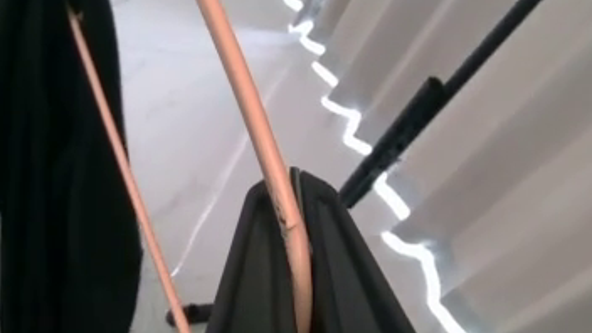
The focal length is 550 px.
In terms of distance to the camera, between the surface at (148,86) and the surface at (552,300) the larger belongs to the surface at (148,86).
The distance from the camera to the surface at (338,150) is 1.76 m.
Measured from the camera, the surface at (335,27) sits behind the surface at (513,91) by 0.59 m.
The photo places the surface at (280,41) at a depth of 1.99 m.
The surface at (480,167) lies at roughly 1.39 m from the camera.
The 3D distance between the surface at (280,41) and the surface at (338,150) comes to 0.50 m.
